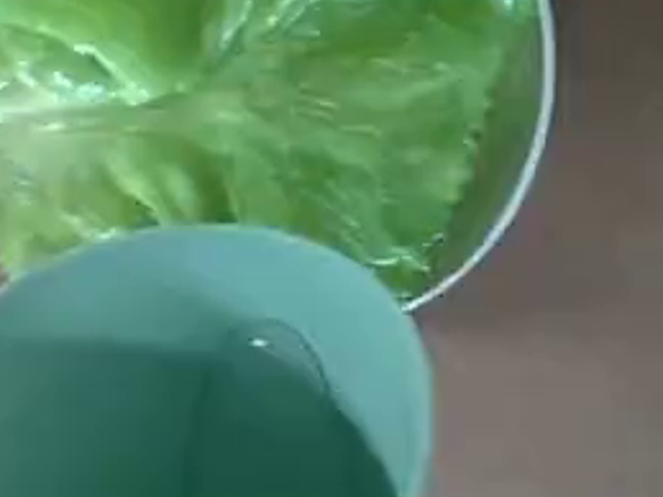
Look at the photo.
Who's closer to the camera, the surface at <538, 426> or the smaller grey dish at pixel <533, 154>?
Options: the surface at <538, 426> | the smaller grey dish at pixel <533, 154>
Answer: the smaller grey dish at pixel <533, 154>
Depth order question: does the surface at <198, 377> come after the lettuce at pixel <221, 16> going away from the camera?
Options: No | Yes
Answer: No
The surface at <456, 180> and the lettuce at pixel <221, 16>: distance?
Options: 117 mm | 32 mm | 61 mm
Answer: 61 mm
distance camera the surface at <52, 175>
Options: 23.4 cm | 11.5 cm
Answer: 23.4 cm
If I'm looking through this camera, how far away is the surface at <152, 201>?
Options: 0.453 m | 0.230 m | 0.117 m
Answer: 0.230 m
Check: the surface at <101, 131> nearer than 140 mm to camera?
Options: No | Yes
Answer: No
